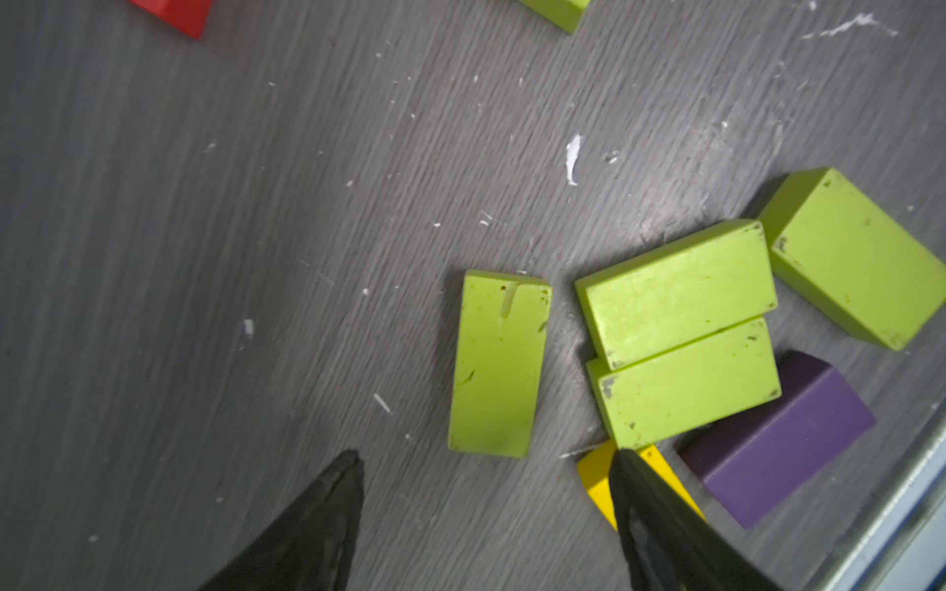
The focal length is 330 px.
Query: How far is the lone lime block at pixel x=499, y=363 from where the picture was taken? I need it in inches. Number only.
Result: 4.4
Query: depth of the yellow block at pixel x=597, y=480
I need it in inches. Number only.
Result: 4.8
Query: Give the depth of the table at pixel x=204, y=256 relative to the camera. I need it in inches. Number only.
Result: 4.7
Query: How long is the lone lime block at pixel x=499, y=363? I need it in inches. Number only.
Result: 2.4
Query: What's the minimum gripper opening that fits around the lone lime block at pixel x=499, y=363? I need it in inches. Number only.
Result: 1.2
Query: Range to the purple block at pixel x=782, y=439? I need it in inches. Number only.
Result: 4.7
